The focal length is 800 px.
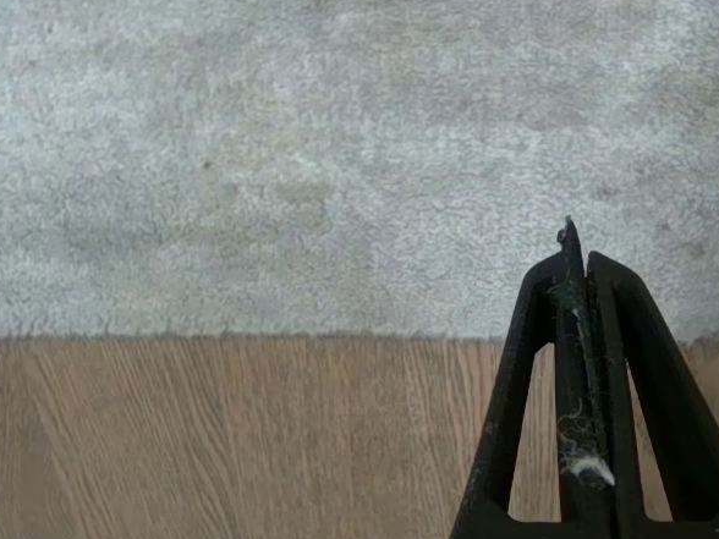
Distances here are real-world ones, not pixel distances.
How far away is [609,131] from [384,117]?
125 millimetres

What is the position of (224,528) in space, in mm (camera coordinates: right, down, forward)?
(-96, 191, 597)

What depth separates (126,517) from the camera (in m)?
0.613

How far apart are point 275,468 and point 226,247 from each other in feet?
0.550

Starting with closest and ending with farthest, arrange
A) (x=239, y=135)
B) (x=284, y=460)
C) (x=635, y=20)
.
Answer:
(x=635, y=20) → (x=239, y=135) → (x=284, y=460)

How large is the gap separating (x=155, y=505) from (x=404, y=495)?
183 mm

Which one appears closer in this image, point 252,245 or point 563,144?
point 563,144

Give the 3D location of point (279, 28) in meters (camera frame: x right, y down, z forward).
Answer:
(-0.040, -0.129, 0.448)

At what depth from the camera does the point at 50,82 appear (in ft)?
1.601

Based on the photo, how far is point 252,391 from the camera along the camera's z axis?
0.546 m

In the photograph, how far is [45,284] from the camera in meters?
0.539

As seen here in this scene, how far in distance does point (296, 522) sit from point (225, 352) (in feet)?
0.466

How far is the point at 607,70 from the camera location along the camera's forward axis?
41.4 centimetres

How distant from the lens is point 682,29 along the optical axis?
0.398m

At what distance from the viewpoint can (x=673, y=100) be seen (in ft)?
1.345

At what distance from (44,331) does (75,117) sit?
146 mm

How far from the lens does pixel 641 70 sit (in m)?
0.409

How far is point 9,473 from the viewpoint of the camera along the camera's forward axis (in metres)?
0.621

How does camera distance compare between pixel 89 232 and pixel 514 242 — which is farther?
pixel 89 232

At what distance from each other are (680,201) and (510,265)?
10.5 cm

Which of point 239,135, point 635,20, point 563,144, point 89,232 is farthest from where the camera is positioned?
point 89,232

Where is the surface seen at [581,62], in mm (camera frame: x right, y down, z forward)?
(119, -111, 416)

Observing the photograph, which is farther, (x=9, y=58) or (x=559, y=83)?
(x=9, y=58)
